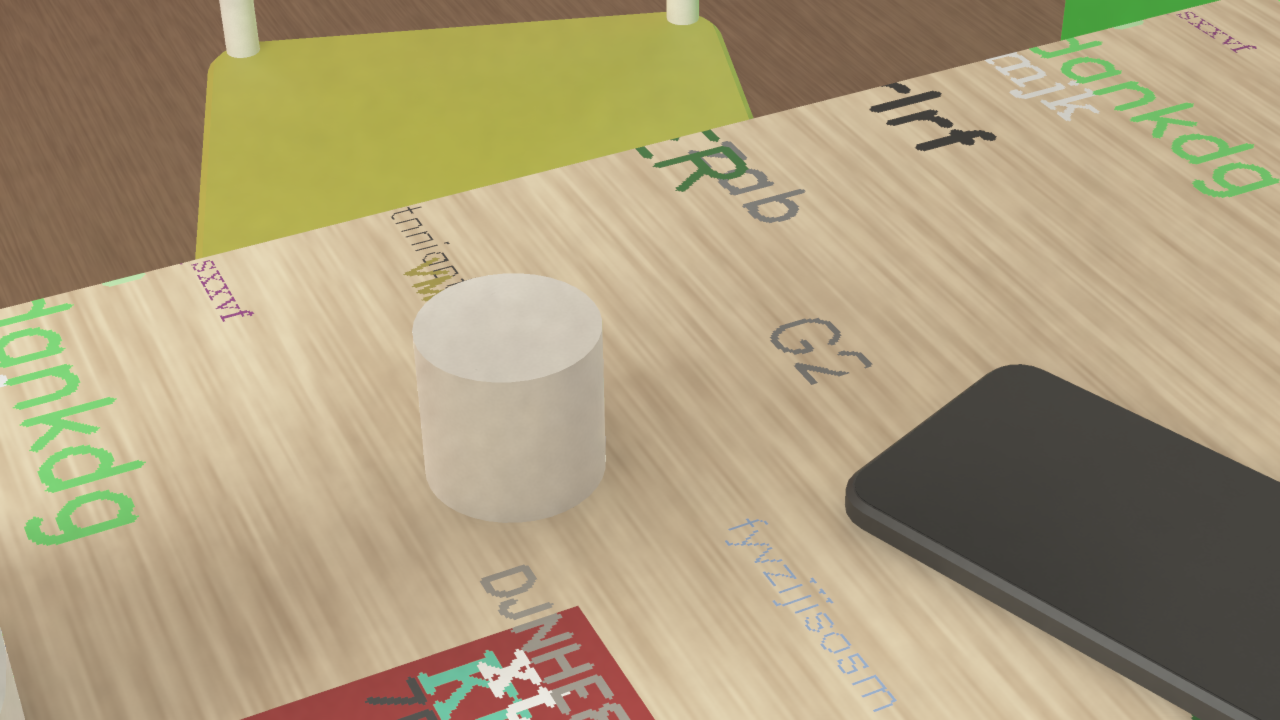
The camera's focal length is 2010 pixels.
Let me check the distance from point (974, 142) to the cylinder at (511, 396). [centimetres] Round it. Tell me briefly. Best guess: 23 cm.
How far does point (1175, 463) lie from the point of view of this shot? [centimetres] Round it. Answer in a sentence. I'd estimate 48 cm.
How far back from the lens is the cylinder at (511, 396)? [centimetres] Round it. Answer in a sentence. It's about 46 cm away.
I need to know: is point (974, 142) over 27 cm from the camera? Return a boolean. true
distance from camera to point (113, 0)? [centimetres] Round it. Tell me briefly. Around 284 cm.
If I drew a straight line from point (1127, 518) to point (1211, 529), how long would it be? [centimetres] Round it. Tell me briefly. Roughly 2 cm in a straight line.
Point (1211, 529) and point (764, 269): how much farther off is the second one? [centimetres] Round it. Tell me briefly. By about 10 cm.
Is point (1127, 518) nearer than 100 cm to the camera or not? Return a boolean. true
